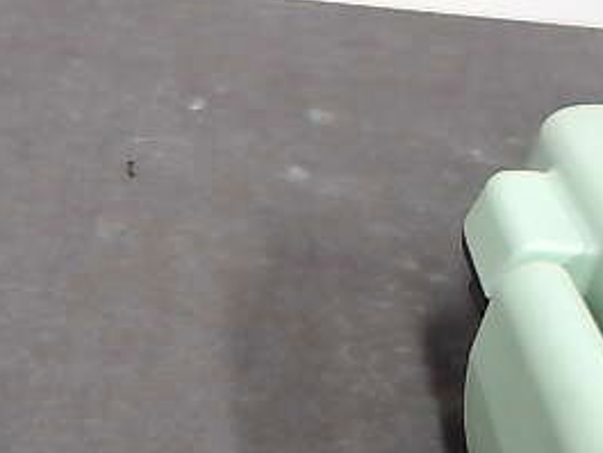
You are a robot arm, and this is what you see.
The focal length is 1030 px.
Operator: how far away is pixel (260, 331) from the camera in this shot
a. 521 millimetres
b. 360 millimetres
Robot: b.
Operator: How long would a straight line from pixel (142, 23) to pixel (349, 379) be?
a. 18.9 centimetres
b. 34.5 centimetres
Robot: b.
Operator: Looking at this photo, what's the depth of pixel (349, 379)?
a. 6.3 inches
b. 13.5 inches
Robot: b.
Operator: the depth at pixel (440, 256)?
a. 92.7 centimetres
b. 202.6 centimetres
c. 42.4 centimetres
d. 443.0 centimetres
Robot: c.
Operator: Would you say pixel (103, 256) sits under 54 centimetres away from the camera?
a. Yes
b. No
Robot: a.
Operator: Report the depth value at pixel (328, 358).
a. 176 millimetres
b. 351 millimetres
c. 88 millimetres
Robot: b.
